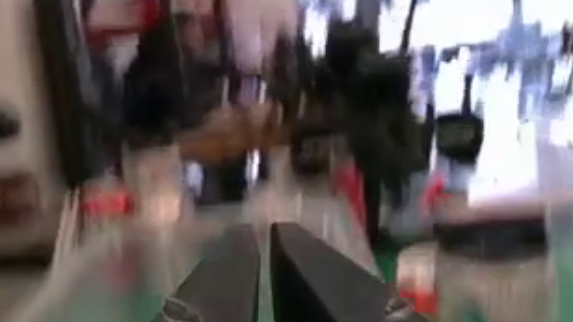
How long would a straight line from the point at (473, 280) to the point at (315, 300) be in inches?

26.0 in.

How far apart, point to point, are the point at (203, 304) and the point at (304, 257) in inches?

0.8 in.

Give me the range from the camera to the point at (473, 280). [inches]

27.4 in.

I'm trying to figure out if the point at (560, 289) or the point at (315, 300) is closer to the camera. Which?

The point at (315, 300).

